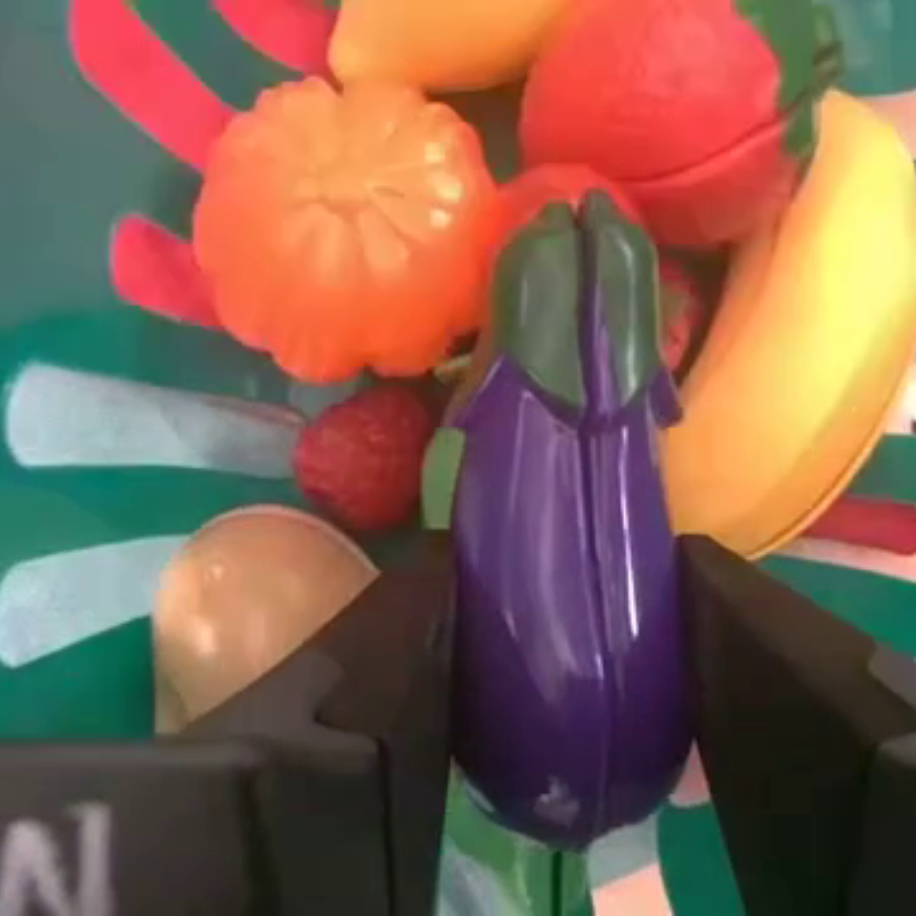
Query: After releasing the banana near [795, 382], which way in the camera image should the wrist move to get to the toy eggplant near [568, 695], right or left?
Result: Left.
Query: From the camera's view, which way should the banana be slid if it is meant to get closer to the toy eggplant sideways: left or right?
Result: Left.
